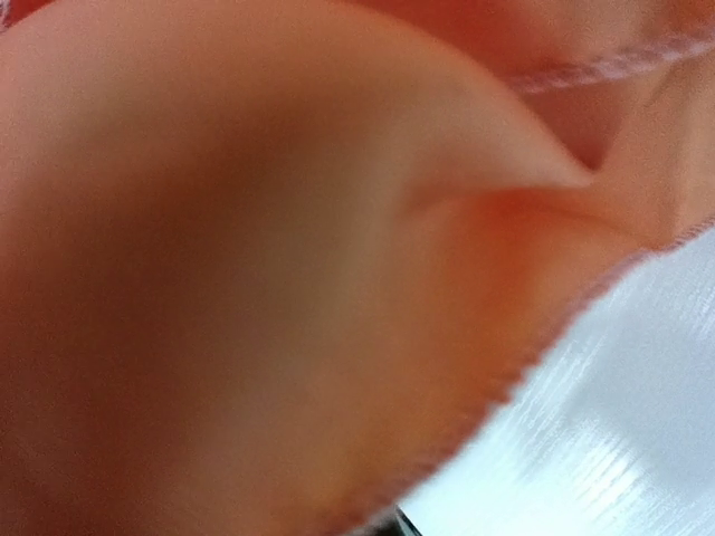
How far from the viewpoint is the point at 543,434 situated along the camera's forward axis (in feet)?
0.344

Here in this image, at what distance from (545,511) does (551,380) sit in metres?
0.050

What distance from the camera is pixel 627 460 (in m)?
0.080

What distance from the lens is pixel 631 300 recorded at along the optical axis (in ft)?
0.270

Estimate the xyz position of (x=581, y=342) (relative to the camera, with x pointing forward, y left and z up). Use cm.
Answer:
(9.5, -6.6, -2.1)

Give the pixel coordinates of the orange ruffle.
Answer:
(279, 279)

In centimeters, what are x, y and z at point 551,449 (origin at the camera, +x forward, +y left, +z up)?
(10.2, -6.5, -5.8)

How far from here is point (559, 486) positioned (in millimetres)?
99

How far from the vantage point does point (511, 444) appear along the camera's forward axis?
0.115 m

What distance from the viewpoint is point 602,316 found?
90 millimetres

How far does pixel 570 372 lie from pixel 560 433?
2.1 cm

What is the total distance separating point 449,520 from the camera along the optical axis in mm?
139

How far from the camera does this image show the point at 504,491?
0.382 feet
